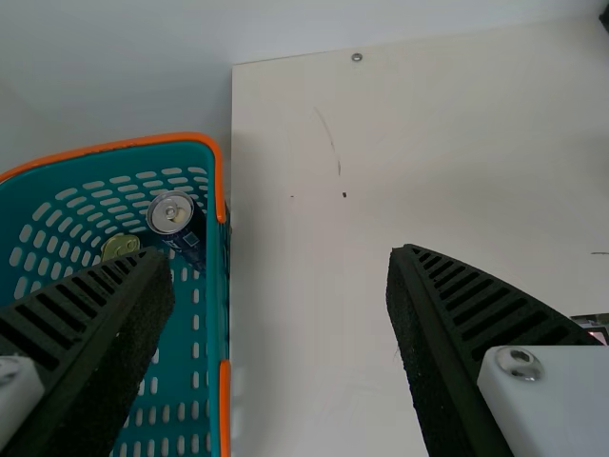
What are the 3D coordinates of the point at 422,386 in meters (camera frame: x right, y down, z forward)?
(0.028, 0.038, 0.086)

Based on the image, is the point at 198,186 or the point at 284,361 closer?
the point at 284,361

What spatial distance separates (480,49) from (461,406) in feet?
1.71

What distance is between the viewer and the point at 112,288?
9.6 centimetres

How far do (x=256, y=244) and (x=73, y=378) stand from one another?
32.7 centimetres

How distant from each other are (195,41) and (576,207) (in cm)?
47.8

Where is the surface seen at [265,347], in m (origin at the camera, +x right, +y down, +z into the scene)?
(-0.037, 0.118, 0.352)

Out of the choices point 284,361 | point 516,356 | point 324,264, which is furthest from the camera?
point 324,264

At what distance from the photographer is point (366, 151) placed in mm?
429

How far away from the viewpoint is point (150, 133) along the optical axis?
0.61 metres

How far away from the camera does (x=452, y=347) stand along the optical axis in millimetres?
78

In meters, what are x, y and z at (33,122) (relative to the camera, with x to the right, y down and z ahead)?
(-0.405, -0.151, 0.550)

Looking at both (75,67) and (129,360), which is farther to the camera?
(75,67)

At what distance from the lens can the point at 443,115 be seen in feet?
1.44

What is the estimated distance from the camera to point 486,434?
6.1 centimetres

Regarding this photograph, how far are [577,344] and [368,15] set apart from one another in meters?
0.47

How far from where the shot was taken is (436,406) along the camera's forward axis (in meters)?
0.08

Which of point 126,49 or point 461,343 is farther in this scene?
point 126,49

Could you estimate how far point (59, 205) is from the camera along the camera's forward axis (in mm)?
458

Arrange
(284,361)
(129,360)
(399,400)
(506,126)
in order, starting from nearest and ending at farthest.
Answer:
(129,360)
(399,400)
(284,361)
(506,126)

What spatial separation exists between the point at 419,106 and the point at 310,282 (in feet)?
0.83

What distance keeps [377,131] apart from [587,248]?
0.24m

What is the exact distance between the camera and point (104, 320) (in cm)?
8.4
